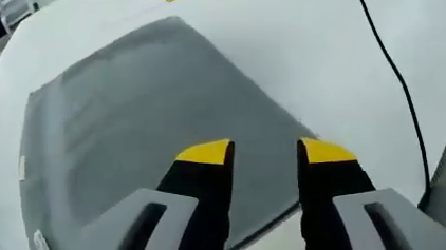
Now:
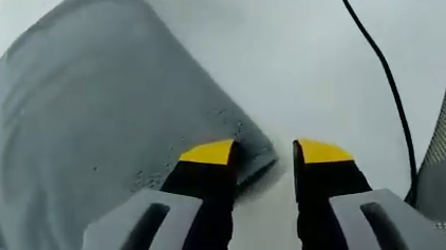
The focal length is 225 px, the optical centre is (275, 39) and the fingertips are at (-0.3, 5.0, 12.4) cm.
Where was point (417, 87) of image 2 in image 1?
[432, 114]
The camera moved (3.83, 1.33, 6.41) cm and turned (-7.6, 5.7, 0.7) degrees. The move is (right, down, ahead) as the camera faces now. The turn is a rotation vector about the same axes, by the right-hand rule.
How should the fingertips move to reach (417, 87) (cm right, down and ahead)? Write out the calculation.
In image 1: (432, 114)
Lens distortion: too large to triangulate
Estimated depth ≈ 17.1 cm
Right of the camera ≈ 12.9 cm
Down from the camera ≈ 4.3 cm
Offset = (right, down, depth) - fingertips = (12.9, 4.3, 17.1) - (-0.3, 5.0, 12.4) = (13.2, -0.7, 4.7) cm
Between the fingers? no
